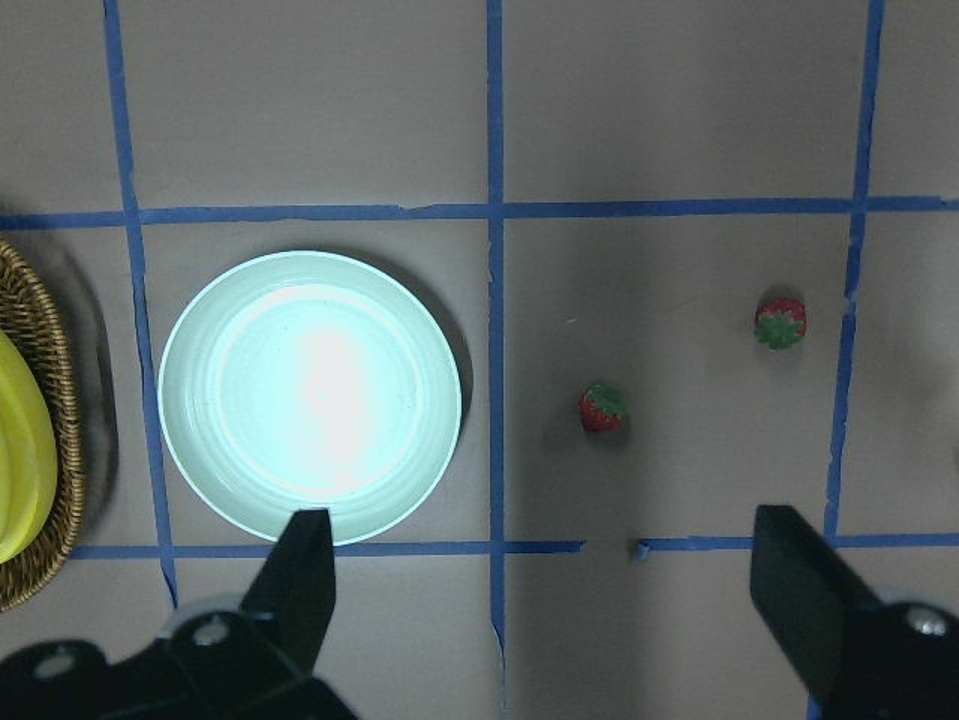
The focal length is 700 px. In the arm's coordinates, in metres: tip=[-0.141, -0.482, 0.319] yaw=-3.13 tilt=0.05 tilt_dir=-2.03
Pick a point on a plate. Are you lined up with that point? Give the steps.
Plate: at (307, 386)
Going straight down, the gripper lands at: (508, 338)
Offset right in the picture: about -0.136 m
Offset up in the picture: about -0.029 m
Picture right, in the arm's axes = (cos(yaw), sin(yaw)) = (cos(-3.13), sin(-3.13)) = (-1.000, -0.012)
Picture up, in the arm's axes = (-sin(yaw), cos(yaw)) = (0.012, -1.000)
Move = offset right * picture right + offset up * picture up = -0.136 * (-1.000, -0.012) + (-0.029) * (0.012, -1.000) = (0.136, 0.031) m
Target = tip + move = (-0.141, -0.482) + (0.136, 0.031) = (-0.005, -0.451) m
Length of the move = sqrt(0.136^2 + 0.031^2) = 0.139 m
Lined up (within 0.02 m)? 0.139 >= 0.02, so no
